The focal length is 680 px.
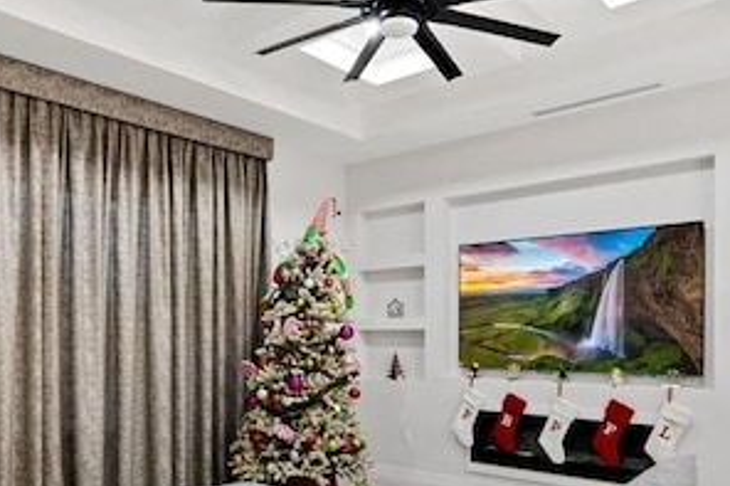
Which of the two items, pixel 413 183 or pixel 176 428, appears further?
pixel 413 183

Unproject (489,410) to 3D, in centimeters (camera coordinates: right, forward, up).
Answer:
(92, 507, -129)

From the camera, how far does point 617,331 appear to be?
4.64 m

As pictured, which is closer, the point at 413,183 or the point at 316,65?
the point at 316,65

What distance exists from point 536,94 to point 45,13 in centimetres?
289

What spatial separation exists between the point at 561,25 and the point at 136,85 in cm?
246

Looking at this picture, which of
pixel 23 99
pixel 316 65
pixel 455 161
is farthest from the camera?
pixel 455 161

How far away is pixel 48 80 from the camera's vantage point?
391 cm

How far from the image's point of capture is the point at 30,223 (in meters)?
3.76

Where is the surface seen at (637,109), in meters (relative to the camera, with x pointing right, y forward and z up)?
(1.72, 4.73, 0.80)

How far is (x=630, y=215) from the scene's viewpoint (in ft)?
15.5

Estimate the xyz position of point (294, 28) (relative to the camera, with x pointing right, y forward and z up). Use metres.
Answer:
(-0.42, 4.03, 1.17)

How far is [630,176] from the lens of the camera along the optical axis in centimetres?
479

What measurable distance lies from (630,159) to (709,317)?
3.69 feet

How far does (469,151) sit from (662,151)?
1.38 m

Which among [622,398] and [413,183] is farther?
[413,183]

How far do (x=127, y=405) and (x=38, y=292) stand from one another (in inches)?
35.7

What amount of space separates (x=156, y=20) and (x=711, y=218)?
3473mm

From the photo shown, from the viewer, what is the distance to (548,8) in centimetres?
387

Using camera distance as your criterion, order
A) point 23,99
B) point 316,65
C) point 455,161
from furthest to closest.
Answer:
point 455,161 > point 316,65 > point 23,99

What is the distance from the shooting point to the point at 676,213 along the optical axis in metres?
4.57

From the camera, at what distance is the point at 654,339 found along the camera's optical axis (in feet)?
14.7

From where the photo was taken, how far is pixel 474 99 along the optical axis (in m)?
4.78
